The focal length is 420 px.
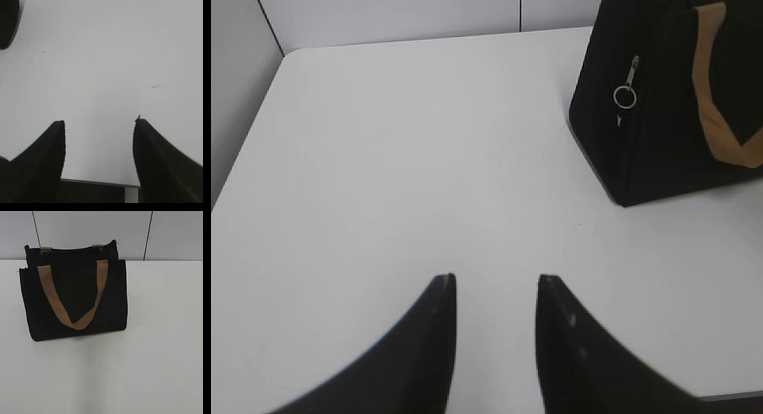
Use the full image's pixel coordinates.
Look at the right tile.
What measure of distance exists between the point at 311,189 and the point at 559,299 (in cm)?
39.9

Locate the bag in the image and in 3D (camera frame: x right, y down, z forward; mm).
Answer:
[659, 129], at (148, -54, 366)

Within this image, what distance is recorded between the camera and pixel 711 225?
15.70 inches

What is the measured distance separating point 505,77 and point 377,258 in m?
0.312

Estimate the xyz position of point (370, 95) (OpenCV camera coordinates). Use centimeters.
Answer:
(-15.1, -12.7, 55.5)

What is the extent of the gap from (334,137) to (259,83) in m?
0.175

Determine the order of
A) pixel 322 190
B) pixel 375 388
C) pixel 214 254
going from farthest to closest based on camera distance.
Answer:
1. pixel 322 190
2. pixel 214 254
3. pixel 375 388

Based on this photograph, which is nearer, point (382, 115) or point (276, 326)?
point (276, 326)

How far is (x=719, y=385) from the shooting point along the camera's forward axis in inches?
11.99

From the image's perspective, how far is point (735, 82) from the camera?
1.194ft

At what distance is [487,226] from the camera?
405 mm

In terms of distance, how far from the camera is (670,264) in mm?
373

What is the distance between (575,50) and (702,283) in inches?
15.17

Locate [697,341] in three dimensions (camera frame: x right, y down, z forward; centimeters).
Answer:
(16.1, 11.3, 32.7)

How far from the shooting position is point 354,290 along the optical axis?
364 mm

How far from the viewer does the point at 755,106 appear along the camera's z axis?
1.264 ft

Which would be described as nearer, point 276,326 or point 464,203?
point 276,326

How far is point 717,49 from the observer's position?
342 mm
